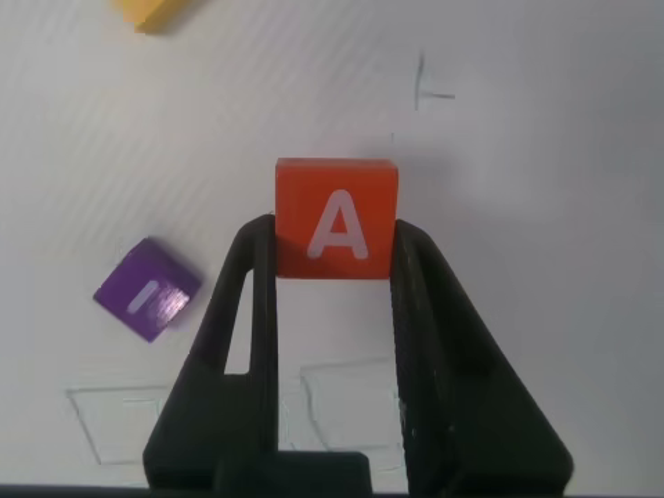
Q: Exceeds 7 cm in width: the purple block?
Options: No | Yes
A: No
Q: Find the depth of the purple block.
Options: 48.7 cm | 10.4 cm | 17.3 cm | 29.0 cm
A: 17.3 cm
